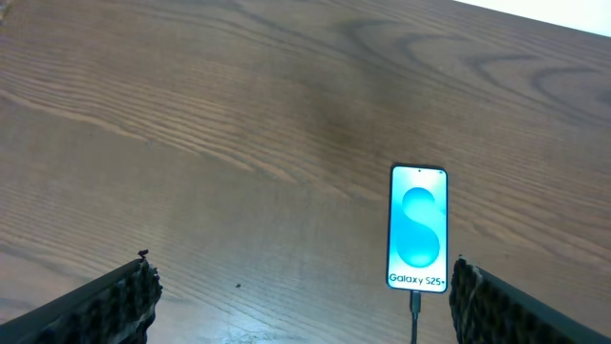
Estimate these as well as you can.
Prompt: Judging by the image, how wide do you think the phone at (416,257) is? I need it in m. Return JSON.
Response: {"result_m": 0.076}

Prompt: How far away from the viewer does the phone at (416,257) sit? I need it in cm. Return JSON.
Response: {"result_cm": 39.0}

